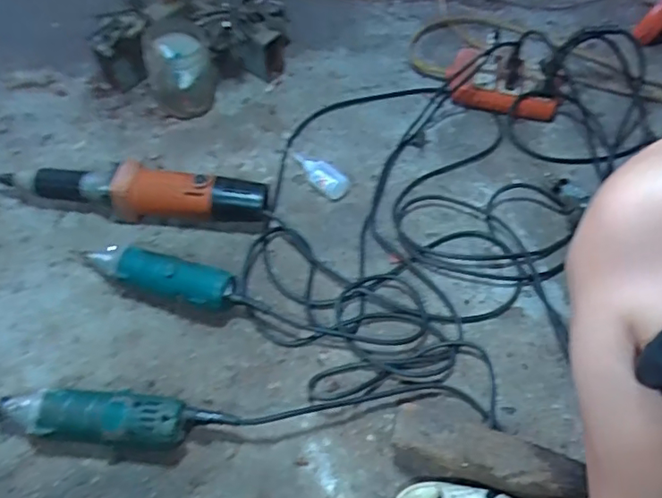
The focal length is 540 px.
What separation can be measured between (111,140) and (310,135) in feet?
1.018

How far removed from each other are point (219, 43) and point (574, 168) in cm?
57.6

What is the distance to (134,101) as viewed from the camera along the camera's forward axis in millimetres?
895

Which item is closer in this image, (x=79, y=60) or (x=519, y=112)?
(x=519, y=112)

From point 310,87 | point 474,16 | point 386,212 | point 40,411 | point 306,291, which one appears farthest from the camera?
point 474,16

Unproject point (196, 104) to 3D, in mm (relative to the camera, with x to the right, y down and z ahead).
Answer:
(-221, -237, 891)

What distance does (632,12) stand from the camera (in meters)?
0.991

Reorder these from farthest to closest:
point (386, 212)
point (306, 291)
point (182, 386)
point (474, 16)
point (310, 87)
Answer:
point (474, 16)
point (310, 87)
point (386, 212)
point (306, 291)
point (182, 386)

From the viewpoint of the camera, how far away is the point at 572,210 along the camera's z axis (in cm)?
72.9

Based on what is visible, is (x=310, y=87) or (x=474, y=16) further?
(x=474, y=16)

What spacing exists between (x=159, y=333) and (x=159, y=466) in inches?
6.20

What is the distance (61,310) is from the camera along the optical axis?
66.9 cm

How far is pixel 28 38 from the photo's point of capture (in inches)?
38.87

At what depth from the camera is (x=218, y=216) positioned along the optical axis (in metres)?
0.744

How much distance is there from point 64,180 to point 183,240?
18.1 centimetres

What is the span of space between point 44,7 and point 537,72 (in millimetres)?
915

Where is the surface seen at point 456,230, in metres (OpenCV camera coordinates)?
(0.173, -0.025, 0.749)

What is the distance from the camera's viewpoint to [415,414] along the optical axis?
1.774 feet

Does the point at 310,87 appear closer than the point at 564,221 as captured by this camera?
No

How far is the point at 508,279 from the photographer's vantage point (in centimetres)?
70.1

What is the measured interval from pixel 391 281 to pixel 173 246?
0.972 feet

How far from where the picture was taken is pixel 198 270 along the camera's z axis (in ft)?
2.088

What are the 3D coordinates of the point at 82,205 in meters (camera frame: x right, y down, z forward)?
(-0.342, -0.060, 0.748)
